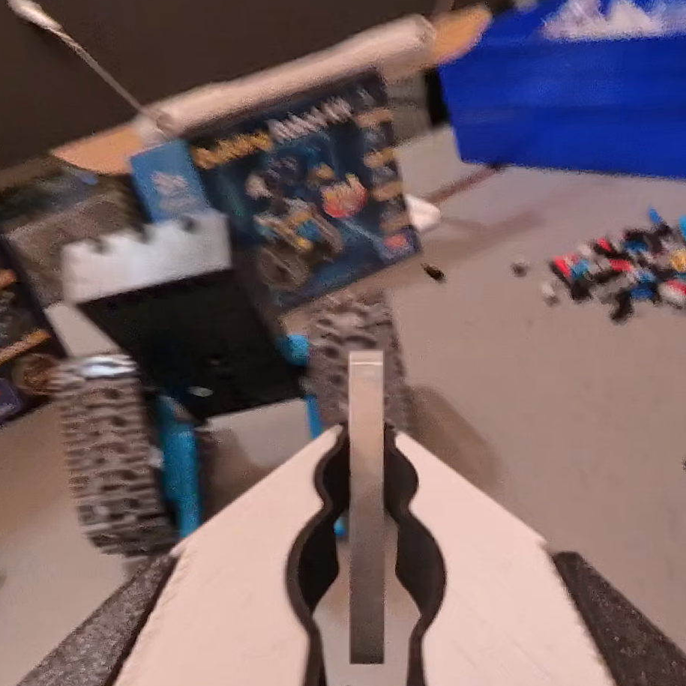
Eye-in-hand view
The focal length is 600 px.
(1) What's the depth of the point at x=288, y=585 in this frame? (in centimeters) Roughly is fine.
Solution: 8 cm
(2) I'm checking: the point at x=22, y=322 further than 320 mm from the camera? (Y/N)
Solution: Y
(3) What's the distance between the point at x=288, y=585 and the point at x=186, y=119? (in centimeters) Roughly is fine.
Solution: 39 cm
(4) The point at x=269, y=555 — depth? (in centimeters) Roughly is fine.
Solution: 9 cm
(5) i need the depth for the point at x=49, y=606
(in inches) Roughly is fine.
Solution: 11 in
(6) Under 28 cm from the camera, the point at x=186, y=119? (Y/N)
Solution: N
